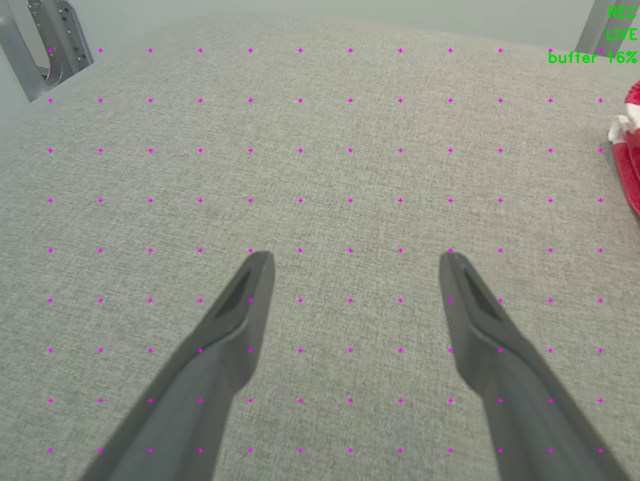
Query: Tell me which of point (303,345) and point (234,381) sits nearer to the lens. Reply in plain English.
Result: Point (303,345) and point (234,381) differ in depth, and the closer of them is point (234,381).
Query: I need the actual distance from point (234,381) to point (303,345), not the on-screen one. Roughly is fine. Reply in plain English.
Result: In the real scene, point (234,381) and point (303,345) are separated by 0.09 meters, point to point.
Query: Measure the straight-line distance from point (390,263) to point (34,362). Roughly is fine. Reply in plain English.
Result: The distance separating point (390,263) and point (34,362) is roughly 0.15 meters.
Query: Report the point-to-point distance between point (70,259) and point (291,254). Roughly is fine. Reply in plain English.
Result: The actual distance between point (70,259) and point (291,254) is close to 0.10 meters.
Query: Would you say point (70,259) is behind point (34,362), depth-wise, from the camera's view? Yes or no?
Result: Yes.
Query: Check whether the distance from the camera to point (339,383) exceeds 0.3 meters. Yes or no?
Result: No.
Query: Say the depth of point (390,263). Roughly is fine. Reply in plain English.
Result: The camera depth at point (390,263) is 0.19 meters.
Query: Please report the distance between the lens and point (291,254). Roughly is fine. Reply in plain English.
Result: From the look of it, point (291,254) is 0.19 meters from the camera.
